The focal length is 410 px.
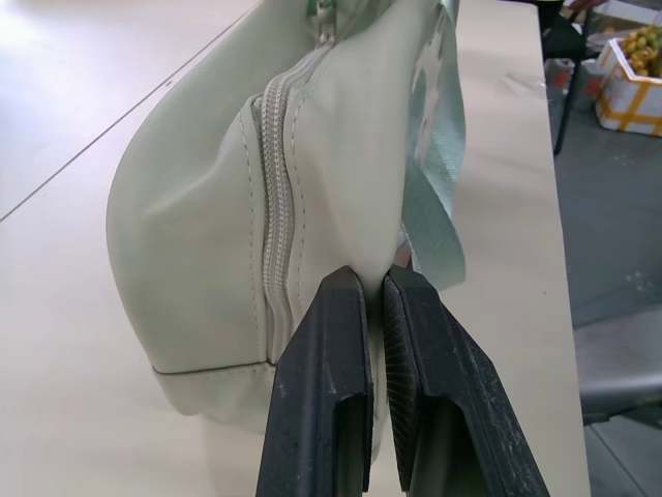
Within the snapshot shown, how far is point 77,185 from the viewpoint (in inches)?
11.90

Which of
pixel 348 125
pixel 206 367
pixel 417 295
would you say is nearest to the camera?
pixel 417 295

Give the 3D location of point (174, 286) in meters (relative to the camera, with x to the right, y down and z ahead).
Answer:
(-0.044, 0.010, 0.115)

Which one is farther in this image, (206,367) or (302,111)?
(206,367)

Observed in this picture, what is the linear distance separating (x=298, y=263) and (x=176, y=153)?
0.146ft

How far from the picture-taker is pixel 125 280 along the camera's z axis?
114 mm

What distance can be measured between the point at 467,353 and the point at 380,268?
0.03m

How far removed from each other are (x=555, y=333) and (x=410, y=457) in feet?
0.68

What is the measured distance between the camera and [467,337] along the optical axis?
70mm

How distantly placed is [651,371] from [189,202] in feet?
1.56

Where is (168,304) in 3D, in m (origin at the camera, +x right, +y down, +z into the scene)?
(-0.047, 0.016, 0.118)

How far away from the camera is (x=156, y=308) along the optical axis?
0.12 metres

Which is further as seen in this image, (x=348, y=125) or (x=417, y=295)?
(x=348, y=125)

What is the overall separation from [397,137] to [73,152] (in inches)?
12.96

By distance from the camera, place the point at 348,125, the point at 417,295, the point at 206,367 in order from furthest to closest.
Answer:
1. the point at 206,367
2. the point at 348,125
3. the point at 417,295

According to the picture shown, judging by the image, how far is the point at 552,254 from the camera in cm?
28.0

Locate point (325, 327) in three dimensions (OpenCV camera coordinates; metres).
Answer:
(-0.001, 0.013, 0.070)

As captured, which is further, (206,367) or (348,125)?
(206,367)

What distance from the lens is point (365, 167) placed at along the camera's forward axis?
94 millimetres

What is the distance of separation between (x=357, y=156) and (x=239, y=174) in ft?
0.10

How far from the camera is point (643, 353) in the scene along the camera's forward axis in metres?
0.41

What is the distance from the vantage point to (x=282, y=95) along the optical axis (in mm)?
100

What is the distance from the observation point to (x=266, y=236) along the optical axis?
0.11m
